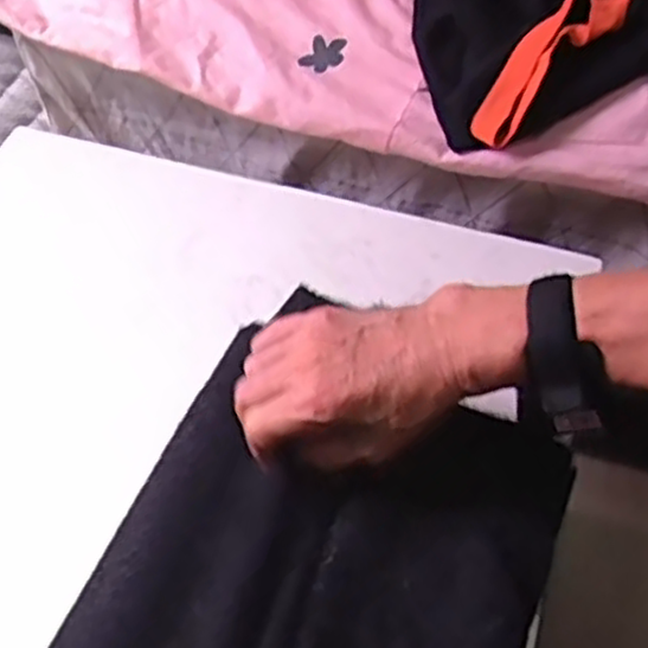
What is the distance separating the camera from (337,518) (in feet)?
1.570

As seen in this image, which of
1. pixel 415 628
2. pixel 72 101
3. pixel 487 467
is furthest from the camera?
pixel 72 101

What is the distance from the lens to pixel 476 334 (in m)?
0.443

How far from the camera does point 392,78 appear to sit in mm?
598

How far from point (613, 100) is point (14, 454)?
478mm

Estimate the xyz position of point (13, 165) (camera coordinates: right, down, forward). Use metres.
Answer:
(-0.250, -0.128, 0.664)

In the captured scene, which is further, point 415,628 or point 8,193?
point 8,193

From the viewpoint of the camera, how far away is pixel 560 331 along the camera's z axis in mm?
417

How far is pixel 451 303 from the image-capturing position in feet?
1.478

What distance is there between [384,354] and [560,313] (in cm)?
9.5

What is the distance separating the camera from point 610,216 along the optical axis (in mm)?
615

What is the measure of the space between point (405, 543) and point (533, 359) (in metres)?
0.131

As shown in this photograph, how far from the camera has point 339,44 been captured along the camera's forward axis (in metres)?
0.609

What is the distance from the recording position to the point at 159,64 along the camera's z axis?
0.615 metres

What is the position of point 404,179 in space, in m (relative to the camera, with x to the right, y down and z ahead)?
(0.064, -0.114, 0.648)

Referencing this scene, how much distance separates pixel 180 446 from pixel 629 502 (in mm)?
604

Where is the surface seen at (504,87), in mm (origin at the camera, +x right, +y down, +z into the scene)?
(123, -162, 557)

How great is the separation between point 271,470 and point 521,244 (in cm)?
25.5

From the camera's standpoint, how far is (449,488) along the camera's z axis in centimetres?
49.3

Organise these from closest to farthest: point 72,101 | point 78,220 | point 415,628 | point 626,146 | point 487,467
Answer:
point 415,628 < point 487,467 < point 626,146 < point 78,220 < point 72,101

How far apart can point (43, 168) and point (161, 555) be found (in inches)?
13.75

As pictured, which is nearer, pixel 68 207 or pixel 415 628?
pixel 415 628
